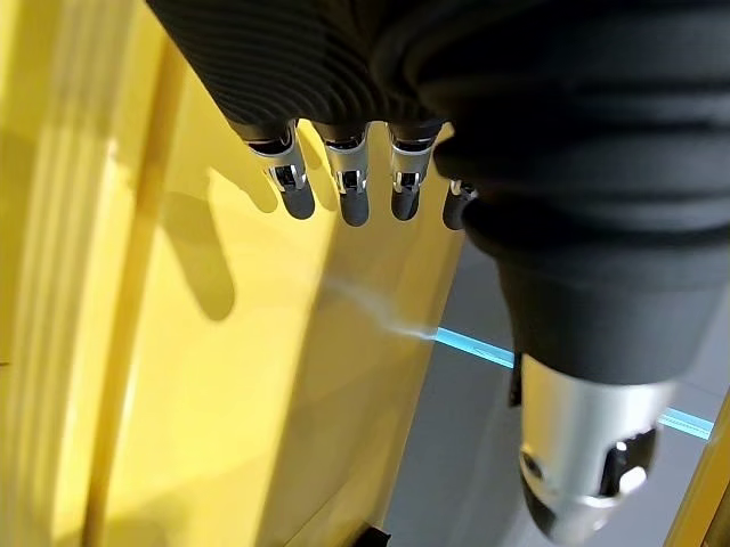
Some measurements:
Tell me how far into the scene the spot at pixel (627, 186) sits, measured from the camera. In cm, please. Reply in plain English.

The spot at pixel (627, 186) sits 4.6 cm from the camera.

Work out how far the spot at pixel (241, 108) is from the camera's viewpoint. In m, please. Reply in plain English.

From the lens, the spot at pixel (241, 108) is about 0.093 m away.

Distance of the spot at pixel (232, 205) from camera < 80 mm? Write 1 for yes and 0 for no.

0

